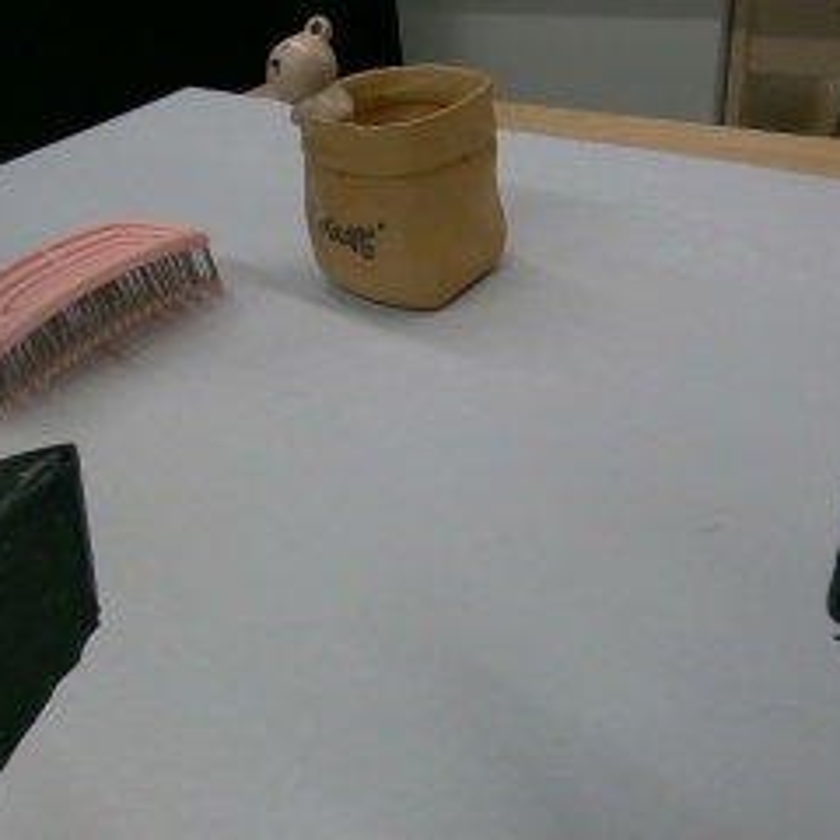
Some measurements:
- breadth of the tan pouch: 8 cm
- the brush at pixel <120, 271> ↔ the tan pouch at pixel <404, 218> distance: 12 cm
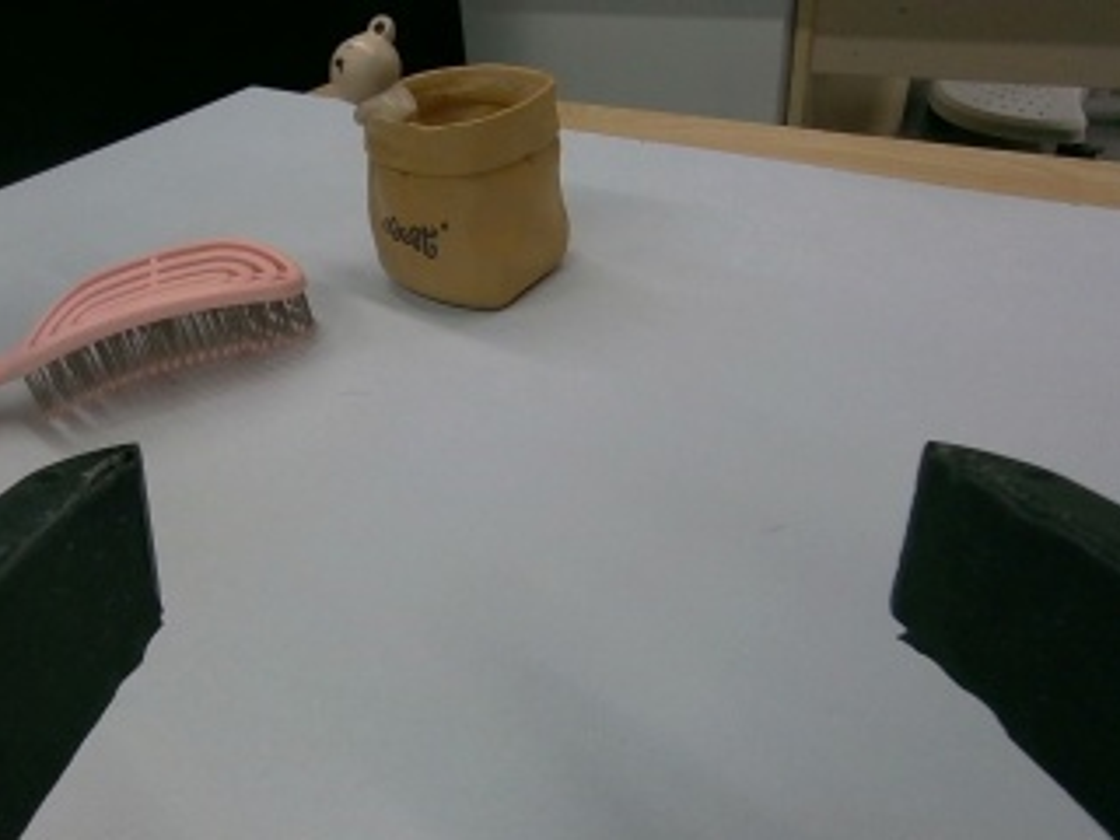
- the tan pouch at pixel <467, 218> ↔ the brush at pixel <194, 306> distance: 11 cm
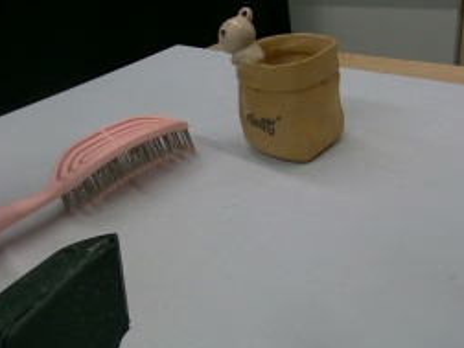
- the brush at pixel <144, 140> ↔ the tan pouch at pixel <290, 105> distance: 12 cm
